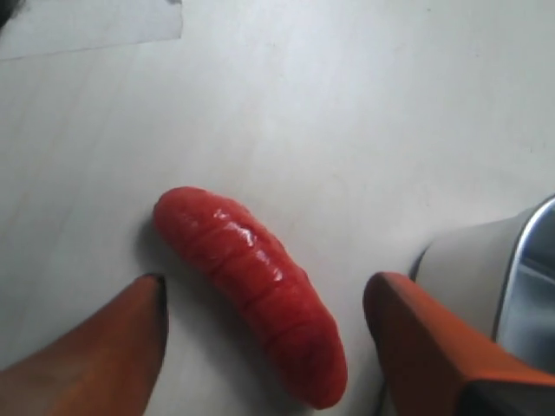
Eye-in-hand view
Operator: Could you work out how far sideways the hand needs to shift to line up with the sausage located at <211, 230>?
Robot: left by 0.021m
